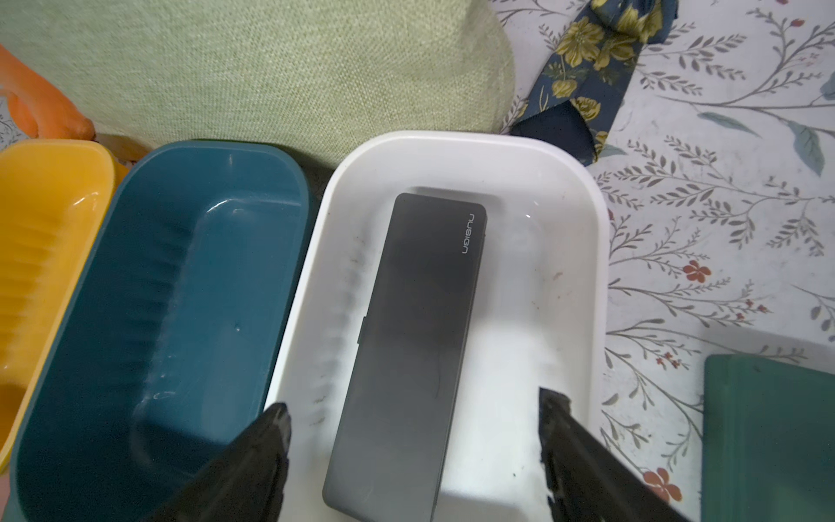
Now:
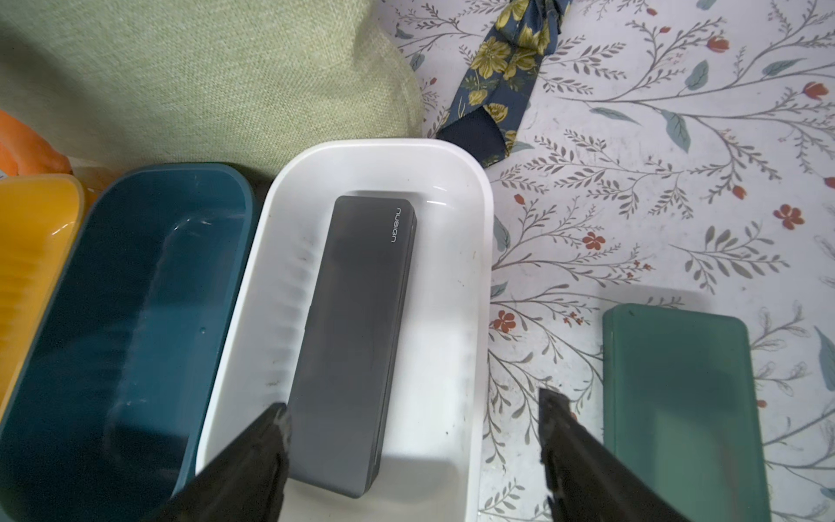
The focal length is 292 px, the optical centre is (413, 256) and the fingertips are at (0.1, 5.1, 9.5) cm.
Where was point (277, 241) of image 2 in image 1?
[333, 238]
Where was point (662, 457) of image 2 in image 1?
out of view
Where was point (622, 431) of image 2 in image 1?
[731, 501]
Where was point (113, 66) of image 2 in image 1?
[162, 21]
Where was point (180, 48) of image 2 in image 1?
[249, 3]
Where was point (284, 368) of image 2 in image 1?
[331, 382]
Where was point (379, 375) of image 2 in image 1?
[447, 403]
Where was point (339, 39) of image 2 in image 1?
[450, 6]
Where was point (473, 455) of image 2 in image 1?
out of view
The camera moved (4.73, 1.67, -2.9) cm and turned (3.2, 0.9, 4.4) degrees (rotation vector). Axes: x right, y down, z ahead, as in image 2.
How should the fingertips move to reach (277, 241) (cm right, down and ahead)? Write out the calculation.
Same point in image 1: (333, 238)
Lens distortion: small
Without the rotation = (333, 238) rotated by (-3.2, -0.9, -4.4) degrees = (328, 261)
Disparity in x = 328 − 277 = 51 px
Pixels from centre = 328 − 413 = -85 px
Depth = (focal length × move right − pixels from centre × move ahead) ÷ disparity = (292 × 4.73 − (-85) × (-2.9)) ÷ 51 = (1381.16 − 246.5) ÷ 51 = 1134.66 ÷ 51 = 22.2 cm
Right of the camera ≈ -10.4 cm
Down from the camera ≈ -1.0 cm
Offset = (right, down, depth) − fingertips = (-10.4, -1.0, 22.2) − (0.1, 5.1, 9.5) = (-10.5, -6.1, 12.7) cm
Is that point where the fingertips would close? no
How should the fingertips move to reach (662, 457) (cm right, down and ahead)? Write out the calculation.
Same point in image 1: out of view, so can't triangulate
Depth by eye ≈ 17.0 cm
Right of the camera ≈ 14.5 cm
Down from the camera ≈ 11.0 cm
Offset = (right, down, depth) − fingertips = (14.5, 11.0, 17.0) − (0.1, 5.1, 9.5) = (14.4, 5.9, 7.5) cm
Is that point where the fingertips would close? no
